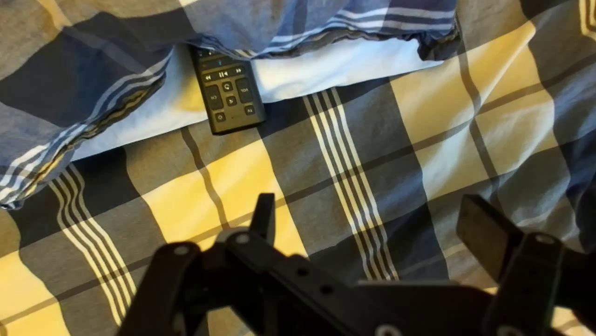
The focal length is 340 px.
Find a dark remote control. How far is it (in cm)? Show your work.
Location: (224, 73)
Endpoints: (201, 92), (253, 77)
Apparent span = √((253 - 201)² + (92 - 77)²) = 54 px
Real span ≈ 4.7 cm
Distance from the camera = focal length · real span / apparent span = 340 · 4.7 / 54 = 29.6 cm
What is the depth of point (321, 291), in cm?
8.4
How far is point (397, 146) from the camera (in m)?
0.388
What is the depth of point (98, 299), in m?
0.423
